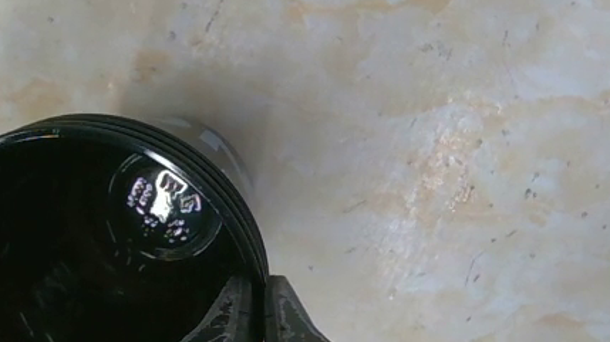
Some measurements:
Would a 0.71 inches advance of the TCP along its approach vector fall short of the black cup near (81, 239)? yes
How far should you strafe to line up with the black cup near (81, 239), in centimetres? 6 centimetres left to line up with the black cup near (81, 239).
